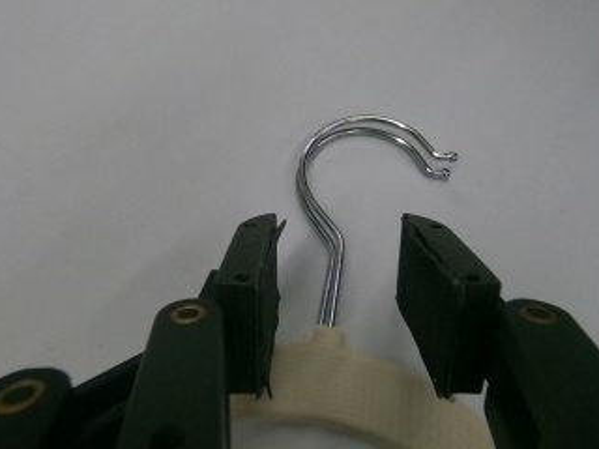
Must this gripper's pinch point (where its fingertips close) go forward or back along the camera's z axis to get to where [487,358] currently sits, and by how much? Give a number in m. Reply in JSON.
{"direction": "back", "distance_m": 0.041}

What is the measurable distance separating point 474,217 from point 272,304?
84 mm

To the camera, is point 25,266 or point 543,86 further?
point 543,86

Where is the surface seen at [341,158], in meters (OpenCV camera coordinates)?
(0.015, -0.024, 0.145)

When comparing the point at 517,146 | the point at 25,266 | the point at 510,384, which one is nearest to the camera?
the point at 510,384

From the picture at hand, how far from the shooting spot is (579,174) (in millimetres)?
145

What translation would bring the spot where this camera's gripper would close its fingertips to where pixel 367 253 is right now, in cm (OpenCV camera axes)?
(1.3, 0.2, 1.6)

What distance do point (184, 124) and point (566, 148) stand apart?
0.462 feet

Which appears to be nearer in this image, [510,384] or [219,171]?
[510,384]

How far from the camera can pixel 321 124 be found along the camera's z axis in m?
0.151

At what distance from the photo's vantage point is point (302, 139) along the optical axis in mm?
147

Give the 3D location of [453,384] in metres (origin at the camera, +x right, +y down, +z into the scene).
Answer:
(0.028, 0.029, 0.074)

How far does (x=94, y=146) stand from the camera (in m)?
0.144

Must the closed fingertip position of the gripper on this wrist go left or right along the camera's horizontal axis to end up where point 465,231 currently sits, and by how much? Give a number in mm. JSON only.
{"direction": "right", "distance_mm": 45}

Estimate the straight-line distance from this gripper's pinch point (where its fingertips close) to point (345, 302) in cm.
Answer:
1.9

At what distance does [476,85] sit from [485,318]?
0.397 ft

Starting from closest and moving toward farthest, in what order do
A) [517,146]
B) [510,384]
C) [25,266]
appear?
[510,384] < [25,266] < [517,146]

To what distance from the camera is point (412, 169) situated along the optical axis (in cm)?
14.3

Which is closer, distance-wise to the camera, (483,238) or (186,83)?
(483,238)

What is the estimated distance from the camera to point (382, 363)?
0.366ft

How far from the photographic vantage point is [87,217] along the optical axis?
0.132m

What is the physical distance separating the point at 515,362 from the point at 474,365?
0.013 meters

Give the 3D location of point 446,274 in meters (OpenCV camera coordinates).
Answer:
(0.027, 0.009, 0.075)

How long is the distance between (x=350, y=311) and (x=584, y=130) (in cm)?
11.6

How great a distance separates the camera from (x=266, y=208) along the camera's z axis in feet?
0.444

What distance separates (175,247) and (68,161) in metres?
0.052

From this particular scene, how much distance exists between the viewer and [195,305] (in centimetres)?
6.9
